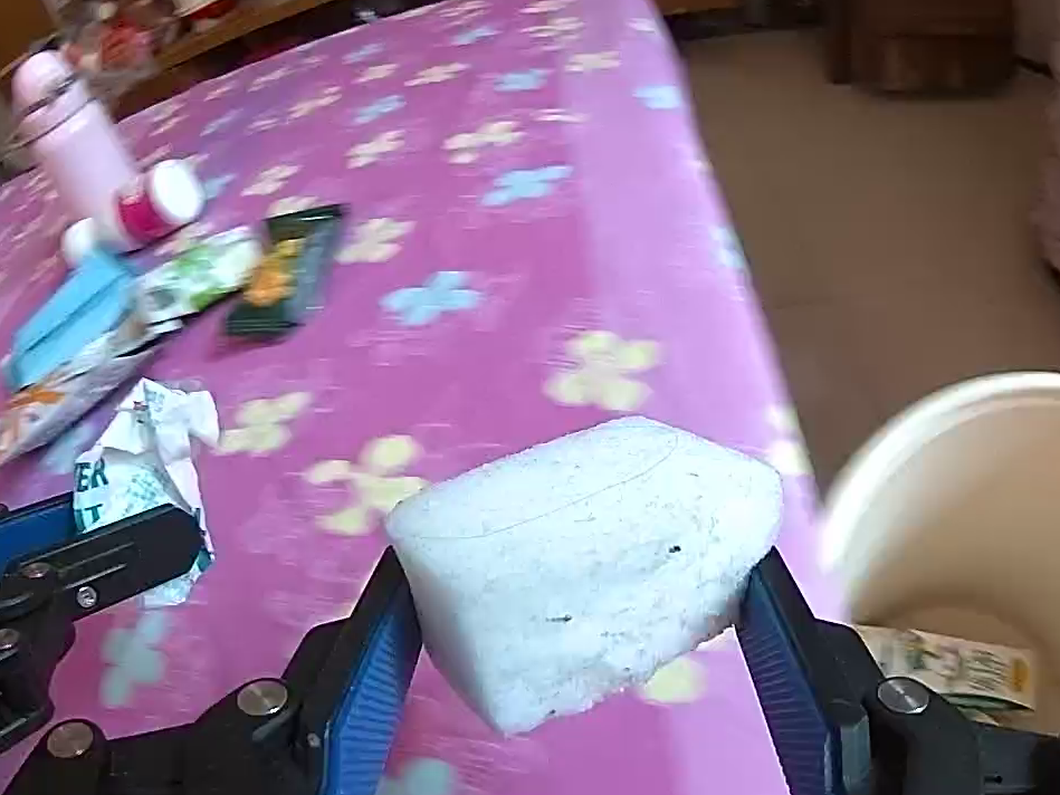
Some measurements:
Grasp planning: width of the white foam block? Report lengths in millimeters.
44 mm

What's the distance to the cream round paper bin from the camera position? Report lengths in millimeters.
340 mm

Please report the distance between the lens and the white foam block. Report lengths in millimeters.
101 mm

